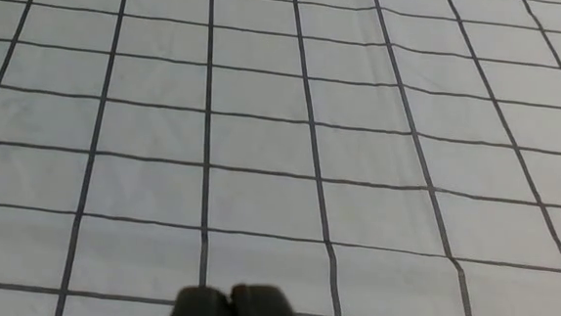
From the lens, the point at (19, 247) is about 12.4 inches away.
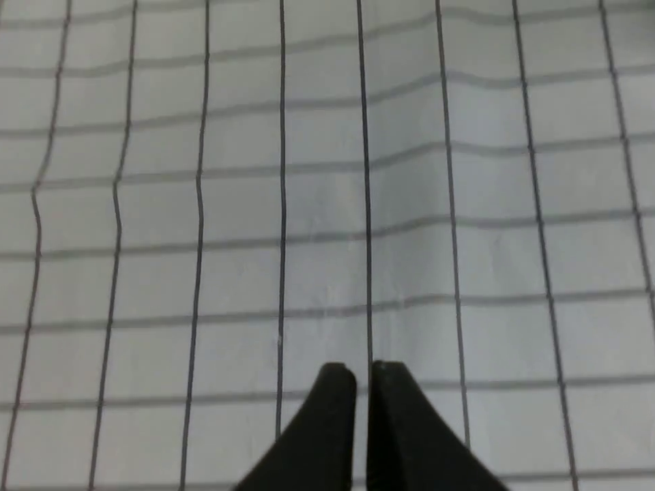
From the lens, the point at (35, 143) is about 15.2 inches away.
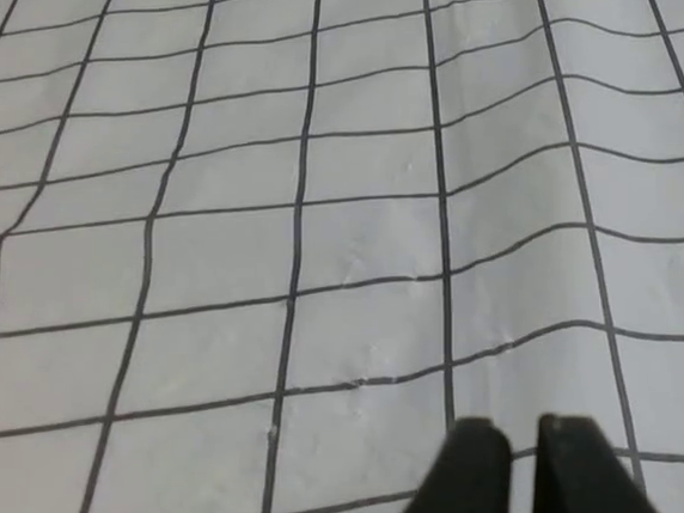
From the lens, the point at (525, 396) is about 11.1 inches away.
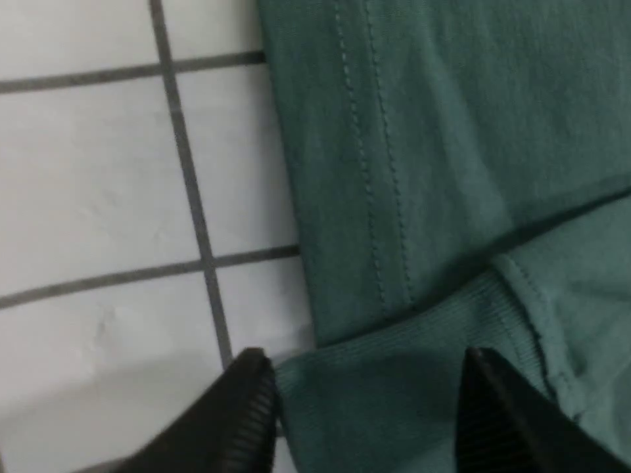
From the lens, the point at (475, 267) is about 5.1 inches away.
